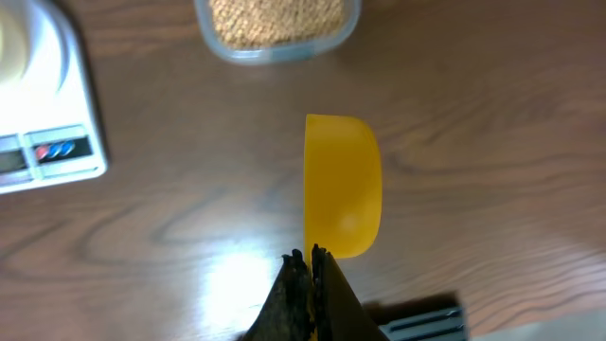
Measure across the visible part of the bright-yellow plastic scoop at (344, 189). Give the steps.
Physical span ≈ 2.8 cm
Endpoints: (305, 189), (381, 189)
Span in pixels = 381 - 305 = 76 px
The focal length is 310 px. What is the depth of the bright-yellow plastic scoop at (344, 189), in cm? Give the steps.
Distance from the camera = focal length · physical span / span in pixels = 310 · 2.8 / 76 = 11.4 cm
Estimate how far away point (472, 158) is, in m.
0.397
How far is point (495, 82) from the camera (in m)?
0.393
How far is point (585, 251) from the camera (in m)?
0.414
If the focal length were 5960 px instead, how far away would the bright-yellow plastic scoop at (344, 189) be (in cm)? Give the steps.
Distance from the camera = focal length · physical span / span in pixels = 5960 · 2.8 / 76 = 219.6 cm
